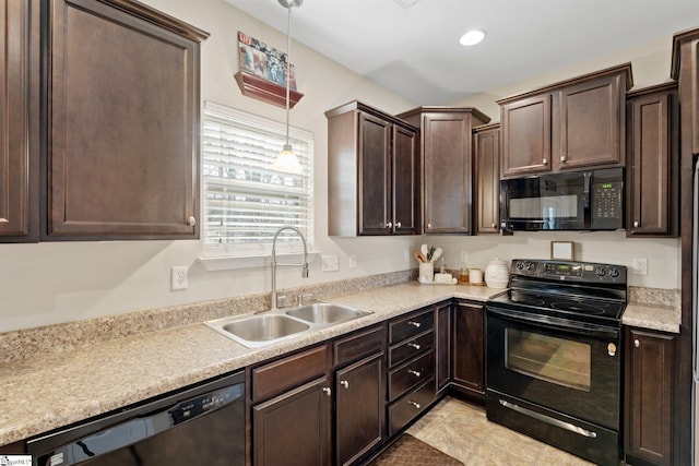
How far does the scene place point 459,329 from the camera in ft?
8.87

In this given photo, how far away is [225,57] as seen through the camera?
199 cm

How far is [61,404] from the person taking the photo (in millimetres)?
979

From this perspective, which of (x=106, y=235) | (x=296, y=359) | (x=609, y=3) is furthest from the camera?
(x=609, y=3)

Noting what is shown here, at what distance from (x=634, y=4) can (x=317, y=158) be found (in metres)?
2.20

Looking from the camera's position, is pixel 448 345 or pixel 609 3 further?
pixel 448 345

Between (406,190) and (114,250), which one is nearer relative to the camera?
(114,250)

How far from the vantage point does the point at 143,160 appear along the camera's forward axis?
135 cm

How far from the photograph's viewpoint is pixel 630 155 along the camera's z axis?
2.18m

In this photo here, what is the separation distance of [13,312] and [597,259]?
11.5 feet

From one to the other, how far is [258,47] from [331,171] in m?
0.96

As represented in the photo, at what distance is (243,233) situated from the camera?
2.09 metres

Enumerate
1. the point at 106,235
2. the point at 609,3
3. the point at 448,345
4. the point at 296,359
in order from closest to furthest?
the point at 106,235
the point at 296,359
the point at 609,3
the point at 448,345

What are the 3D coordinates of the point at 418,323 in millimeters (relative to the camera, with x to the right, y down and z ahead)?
(500, 653, 2383)

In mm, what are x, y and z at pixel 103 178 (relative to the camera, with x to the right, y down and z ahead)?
(-931, -206, 1250)

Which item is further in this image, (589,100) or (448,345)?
(448,345)

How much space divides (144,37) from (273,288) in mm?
1419

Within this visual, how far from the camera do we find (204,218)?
6.28 feet

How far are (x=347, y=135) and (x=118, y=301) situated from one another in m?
1.75

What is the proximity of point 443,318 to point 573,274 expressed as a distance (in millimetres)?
1069

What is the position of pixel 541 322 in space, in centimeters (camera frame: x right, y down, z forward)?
(127, 59, 220)

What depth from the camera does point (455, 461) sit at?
6.65 ft

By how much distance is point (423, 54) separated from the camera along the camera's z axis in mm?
2568
